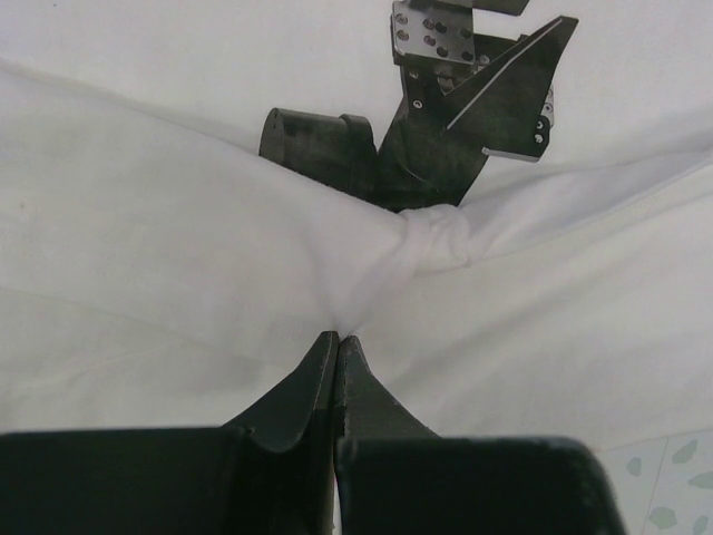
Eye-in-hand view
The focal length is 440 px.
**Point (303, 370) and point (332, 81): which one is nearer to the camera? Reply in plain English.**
It looks like point (303, 370) is nearer.

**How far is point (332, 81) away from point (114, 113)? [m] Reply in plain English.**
Around 0.074 m.

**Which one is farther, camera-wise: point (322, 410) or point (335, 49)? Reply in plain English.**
The more distant is point (335, 49).

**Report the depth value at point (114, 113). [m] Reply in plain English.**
0.143 m or so.

